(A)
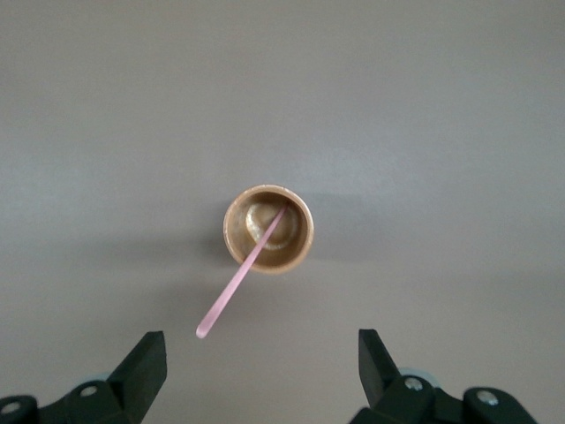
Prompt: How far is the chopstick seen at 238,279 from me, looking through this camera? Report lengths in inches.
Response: 10.5 inches

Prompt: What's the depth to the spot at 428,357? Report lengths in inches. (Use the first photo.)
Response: 16.8 inches

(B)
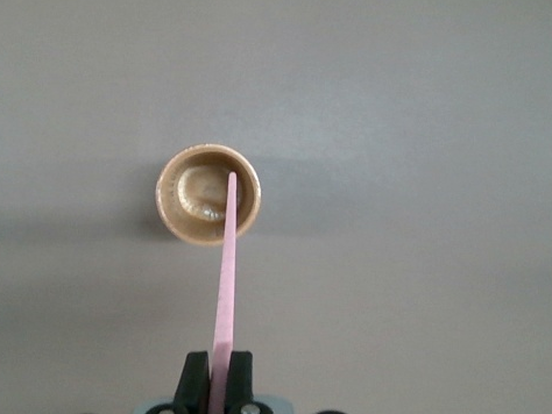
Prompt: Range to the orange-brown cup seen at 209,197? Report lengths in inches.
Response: 17.1 inches

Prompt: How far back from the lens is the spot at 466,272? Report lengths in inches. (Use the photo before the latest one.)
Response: 16.7 inches

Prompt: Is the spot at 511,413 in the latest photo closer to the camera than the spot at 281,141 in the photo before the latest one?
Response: No

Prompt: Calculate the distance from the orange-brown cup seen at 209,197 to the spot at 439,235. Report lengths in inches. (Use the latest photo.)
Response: 9.9 inches

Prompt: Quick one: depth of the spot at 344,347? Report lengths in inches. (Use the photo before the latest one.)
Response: 16.8 inches

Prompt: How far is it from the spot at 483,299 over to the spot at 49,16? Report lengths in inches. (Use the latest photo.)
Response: 21.4 inches

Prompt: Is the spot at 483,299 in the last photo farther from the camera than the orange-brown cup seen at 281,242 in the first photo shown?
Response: Yes

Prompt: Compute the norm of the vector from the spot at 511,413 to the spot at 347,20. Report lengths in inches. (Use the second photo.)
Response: 18.5 inches

